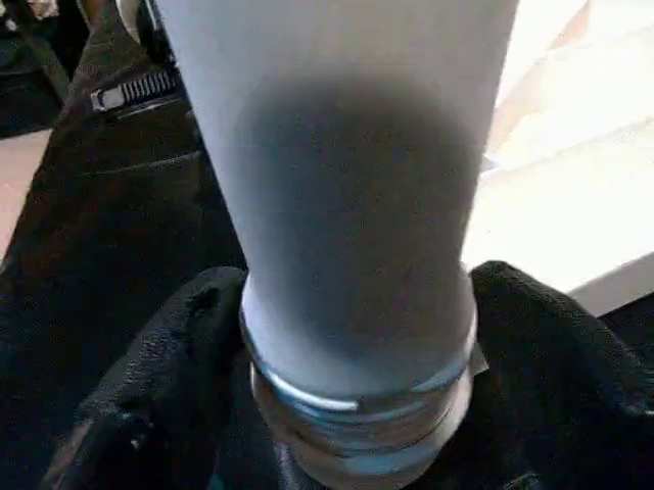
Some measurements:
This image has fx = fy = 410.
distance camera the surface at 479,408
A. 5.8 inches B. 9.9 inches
A
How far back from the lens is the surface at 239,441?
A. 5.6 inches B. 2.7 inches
A
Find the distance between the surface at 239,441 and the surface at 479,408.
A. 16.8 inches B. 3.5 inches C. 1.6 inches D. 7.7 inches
B
